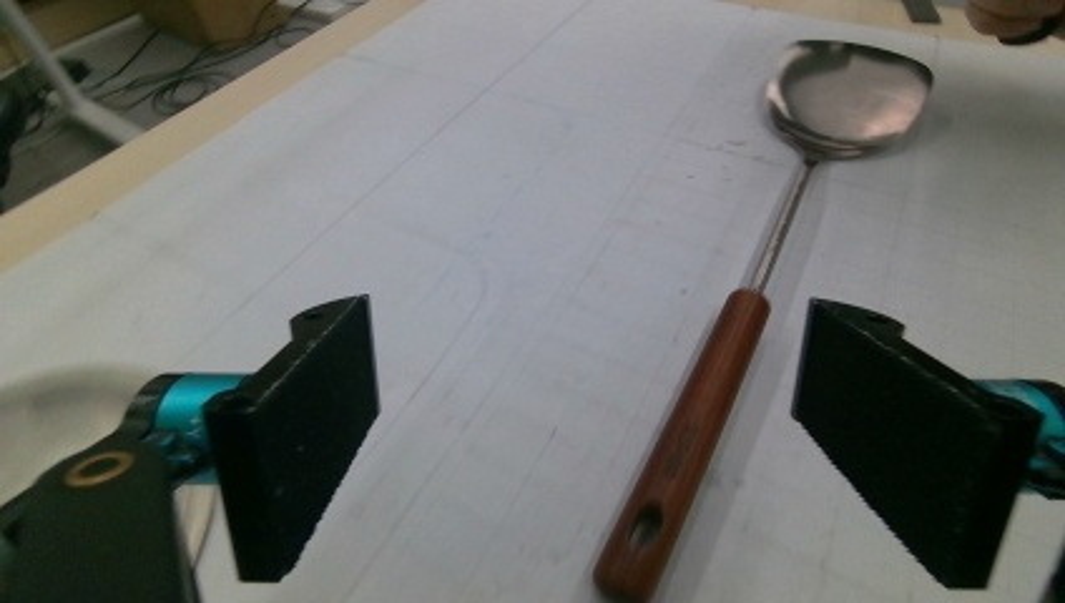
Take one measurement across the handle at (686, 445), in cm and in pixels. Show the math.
Actual size: about 1.8 cm
Edge pixels: (661, 434), (711, 456)
Size in pixels = sqrt((711 - 661)^2 + (456 - 434)^2) = 55 px
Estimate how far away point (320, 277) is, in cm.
26.1
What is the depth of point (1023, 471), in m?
0.063
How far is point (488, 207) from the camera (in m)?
0.290
